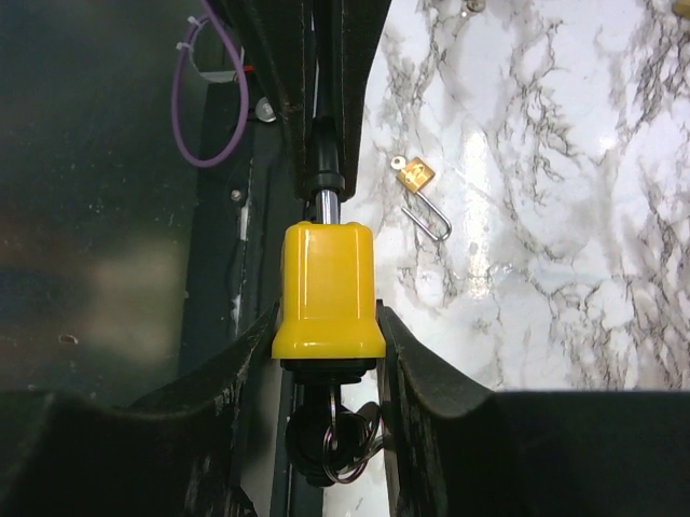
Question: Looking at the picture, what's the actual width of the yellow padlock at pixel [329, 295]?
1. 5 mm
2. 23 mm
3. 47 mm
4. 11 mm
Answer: 2. 23 mm

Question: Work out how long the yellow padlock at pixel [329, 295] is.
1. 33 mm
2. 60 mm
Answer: 1. 33 mm

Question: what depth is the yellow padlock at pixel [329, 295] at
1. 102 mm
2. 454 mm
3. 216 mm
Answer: 1. 102 mm

